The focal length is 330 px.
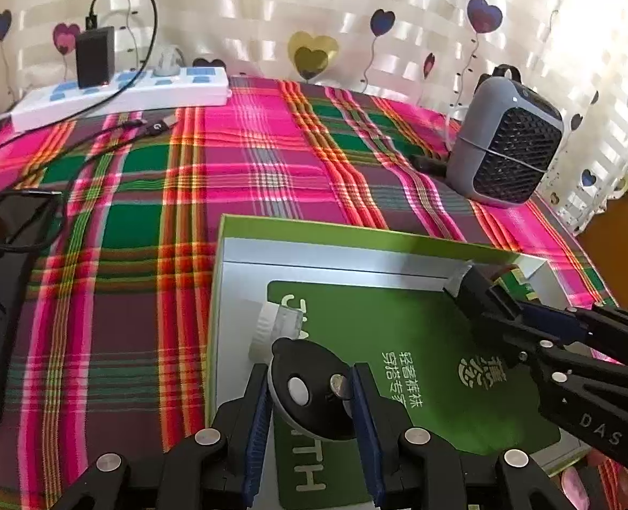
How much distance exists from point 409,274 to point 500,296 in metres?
0.060

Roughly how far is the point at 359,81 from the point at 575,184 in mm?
695

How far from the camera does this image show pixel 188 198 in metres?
0.212

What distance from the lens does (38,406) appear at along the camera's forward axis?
101 millimetres

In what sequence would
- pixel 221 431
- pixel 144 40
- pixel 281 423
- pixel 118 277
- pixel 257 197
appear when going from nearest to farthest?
pixel 221 431 < pixel 281 423 < pixel 118 277 < pixel 257 197 < pixel 144 40

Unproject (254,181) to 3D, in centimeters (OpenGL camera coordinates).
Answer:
(-4.3, 5.5, -23.9)

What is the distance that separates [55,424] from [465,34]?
648 mm

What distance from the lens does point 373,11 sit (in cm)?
36.0

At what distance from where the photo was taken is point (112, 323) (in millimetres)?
140

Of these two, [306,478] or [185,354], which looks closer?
[306,478]

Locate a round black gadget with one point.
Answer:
(308, 380)

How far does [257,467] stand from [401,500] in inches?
1.45

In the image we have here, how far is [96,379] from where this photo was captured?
120mm

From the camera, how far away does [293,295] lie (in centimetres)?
17.7

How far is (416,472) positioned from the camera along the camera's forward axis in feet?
0.207

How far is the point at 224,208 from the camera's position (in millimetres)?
213

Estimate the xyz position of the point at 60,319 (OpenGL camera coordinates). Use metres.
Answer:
(-0.131, -0.030, -0.133)

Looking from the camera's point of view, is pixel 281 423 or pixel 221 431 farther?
pixel 281 423
